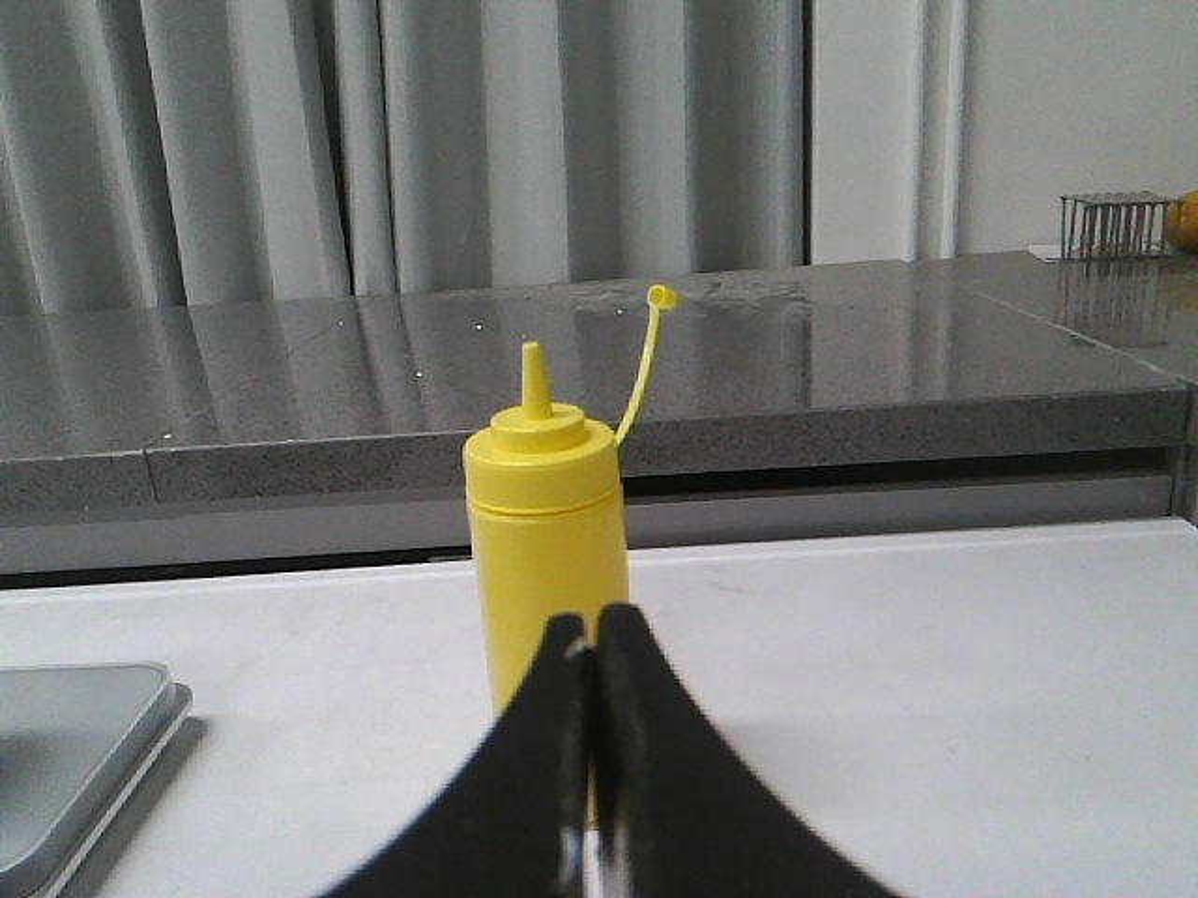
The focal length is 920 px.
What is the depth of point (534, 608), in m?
0.36
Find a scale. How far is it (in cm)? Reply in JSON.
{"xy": [85, 730], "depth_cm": 42.9}
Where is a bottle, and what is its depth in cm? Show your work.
Location: (543, 468)
Edges: (466, 480), (623, 505)
Apparent size = sqrt((623 - 466)**2 + (505 - 480)**2) = 159 px
True size ~ 6.4 cm
Distance from the camera = focal length * true size / apparent size = 920 * 6.4 / 159 = 37.0 cm
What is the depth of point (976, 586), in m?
0.57
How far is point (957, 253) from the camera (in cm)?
120.4
